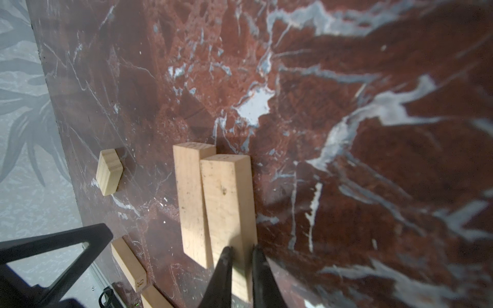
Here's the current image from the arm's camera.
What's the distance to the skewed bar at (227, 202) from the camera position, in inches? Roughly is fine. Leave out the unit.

4

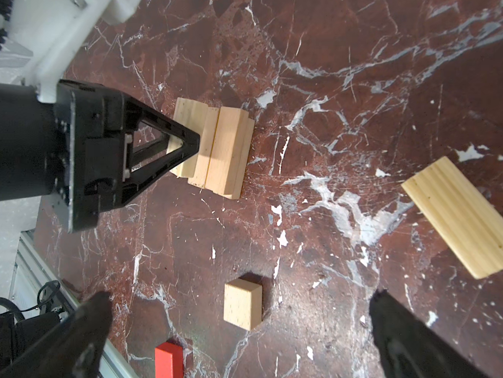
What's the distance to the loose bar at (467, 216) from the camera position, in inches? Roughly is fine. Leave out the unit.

6

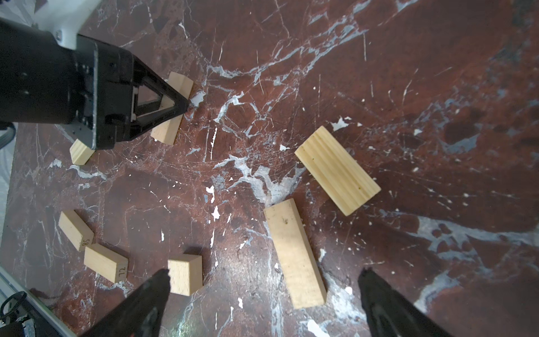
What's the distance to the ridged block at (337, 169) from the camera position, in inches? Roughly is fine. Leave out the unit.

6

